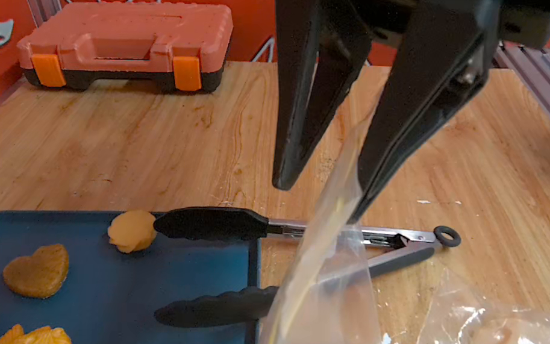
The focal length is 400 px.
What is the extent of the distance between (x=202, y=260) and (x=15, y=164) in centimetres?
26.5

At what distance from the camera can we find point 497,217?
0.39m

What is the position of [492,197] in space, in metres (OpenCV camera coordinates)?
(0.214, 0.026, 0.411)

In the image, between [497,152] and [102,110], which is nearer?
[497,152]

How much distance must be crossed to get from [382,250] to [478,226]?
3.89 inches

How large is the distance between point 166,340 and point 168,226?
0.10 m

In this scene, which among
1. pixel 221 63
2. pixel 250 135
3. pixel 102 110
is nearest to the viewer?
pixel 250 135

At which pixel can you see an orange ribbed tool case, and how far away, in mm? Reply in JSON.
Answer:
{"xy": [123, 44], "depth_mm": 567}

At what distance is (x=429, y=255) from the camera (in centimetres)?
34.1

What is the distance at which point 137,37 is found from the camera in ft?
1.87

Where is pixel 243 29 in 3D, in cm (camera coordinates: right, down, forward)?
(-5.6, -22.2, 72.4)

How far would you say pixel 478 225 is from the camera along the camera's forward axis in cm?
38.0

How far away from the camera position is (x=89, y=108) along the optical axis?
0.54 metres

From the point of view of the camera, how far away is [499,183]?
42.9 centimetres

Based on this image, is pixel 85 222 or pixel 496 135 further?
pixel 496 135

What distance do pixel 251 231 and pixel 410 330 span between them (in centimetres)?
14.6

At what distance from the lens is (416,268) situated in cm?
33.9

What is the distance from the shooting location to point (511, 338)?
0.29m

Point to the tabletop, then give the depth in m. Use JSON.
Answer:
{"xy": [111, 143], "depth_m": 0.481}
